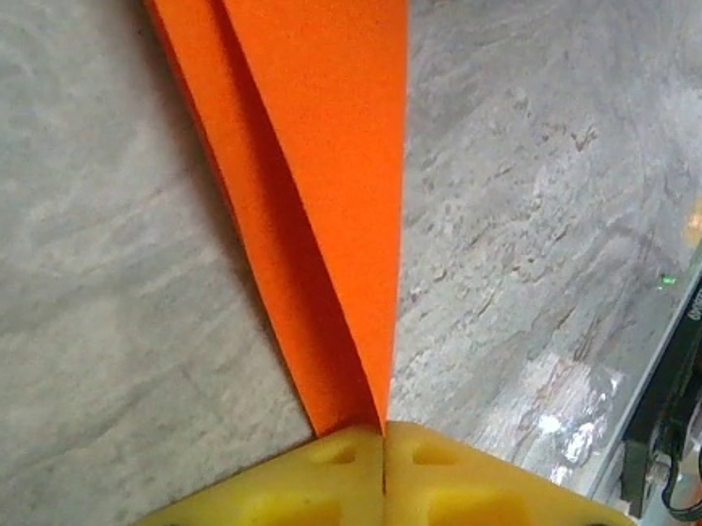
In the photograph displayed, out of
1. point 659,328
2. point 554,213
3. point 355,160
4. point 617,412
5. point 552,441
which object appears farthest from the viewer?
point 659,328

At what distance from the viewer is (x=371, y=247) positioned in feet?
0.268

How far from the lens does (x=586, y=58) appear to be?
129mm

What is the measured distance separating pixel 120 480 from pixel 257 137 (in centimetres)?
3.7

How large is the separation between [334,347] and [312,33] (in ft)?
0.129

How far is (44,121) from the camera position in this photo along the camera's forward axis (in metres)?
0.049

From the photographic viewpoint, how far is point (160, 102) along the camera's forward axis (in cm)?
5.6

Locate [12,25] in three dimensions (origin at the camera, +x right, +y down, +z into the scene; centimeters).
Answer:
(-2.4, -1.7, 4.5)

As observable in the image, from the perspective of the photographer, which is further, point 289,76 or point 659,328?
point 659,328

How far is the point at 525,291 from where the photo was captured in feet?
0.446

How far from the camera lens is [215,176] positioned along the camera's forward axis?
2.48 inches

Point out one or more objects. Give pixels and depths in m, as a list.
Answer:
- folded orange paper [317,79]: 0.066 m

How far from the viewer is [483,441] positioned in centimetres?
14.0

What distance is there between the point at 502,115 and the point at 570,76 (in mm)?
29

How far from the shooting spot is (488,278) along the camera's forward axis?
0.391ft

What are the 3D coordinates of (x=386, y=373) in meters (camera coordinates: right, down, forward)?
(0.005, 0.015, 0.091)

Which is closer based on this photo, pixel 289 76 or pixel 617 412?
pixel 289 76
